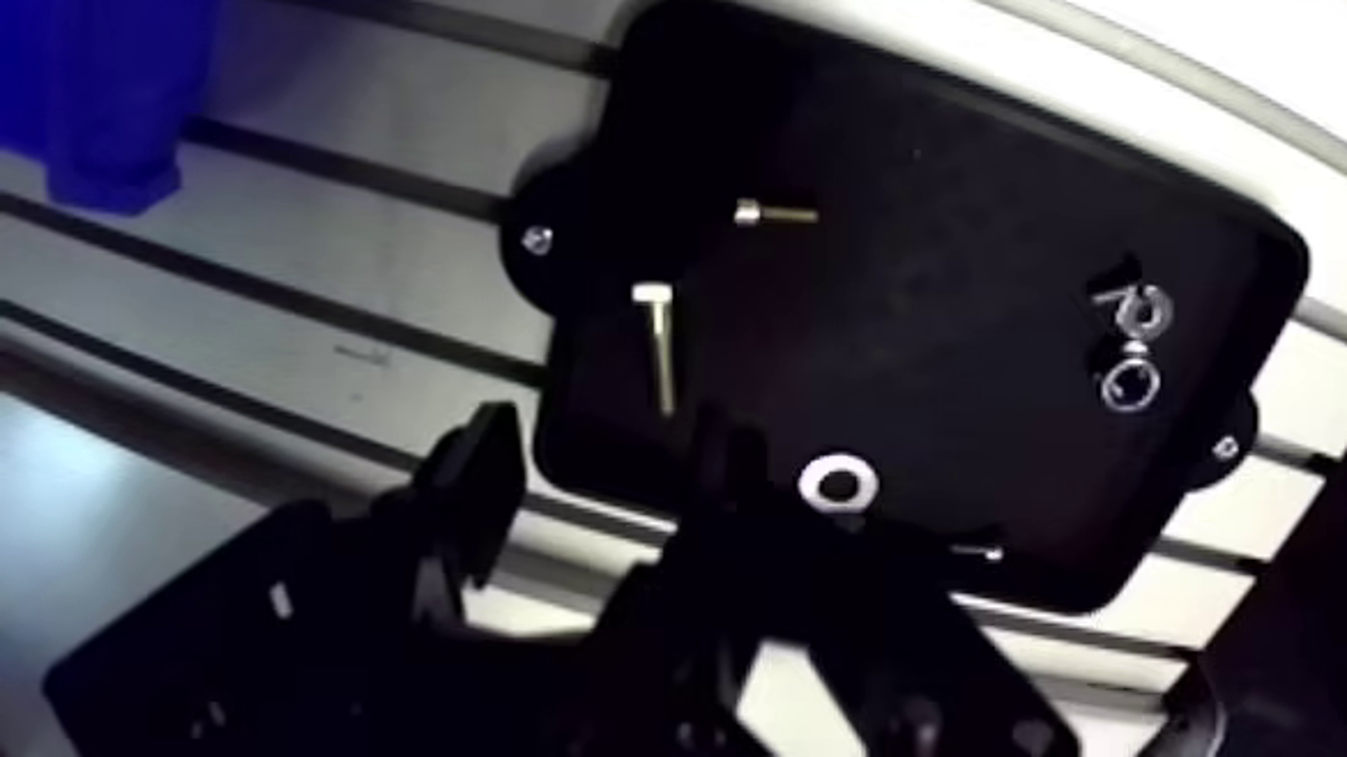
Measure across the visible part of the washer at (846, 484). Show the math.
Physical span ≈ 2.5 cm
Endpoints: (797, 484), (878, 484)
Span in pixels = 878 - 797 = 81 px
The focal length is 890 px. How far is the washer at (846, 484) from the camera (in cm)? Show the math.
Distance from the camera = focal length × physical span / span in pixels = 890 × 2.5 / 81 = 27.5 cm
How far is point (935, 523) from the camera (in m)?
0.28
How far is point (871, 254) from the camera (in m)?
0.24
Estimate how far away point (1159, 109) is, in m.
0.22
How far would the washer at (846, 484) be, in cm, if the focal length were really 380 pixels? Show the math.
Distance from the camera = focal length × physical span / span in pixels = 380 × 2.5 / 81 = 11.7 cm
